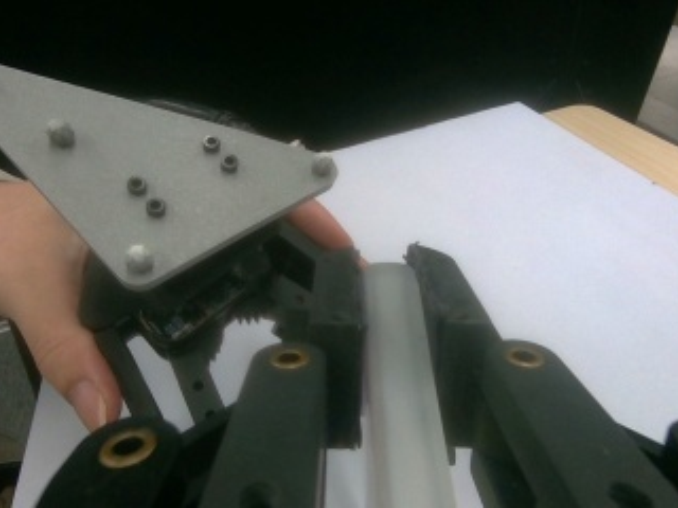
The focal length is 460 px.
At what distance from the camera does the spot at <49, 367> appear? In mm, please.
roughly 138mm
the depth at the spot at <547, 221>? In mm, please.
roughly 366mm
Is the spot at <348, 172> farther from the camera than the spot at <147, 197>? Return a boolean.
true
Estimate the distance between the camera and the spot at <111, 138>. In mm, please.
roughly 121mm
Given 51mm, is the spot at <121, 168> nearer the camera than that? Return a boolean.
false
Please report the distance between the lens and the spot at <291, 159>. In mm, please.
roughly 130mm
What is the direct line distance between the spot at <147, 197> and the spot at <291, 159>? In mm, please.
roughly 40mm
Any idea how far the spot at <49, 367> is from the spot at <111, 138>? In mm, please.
roughly 72mm
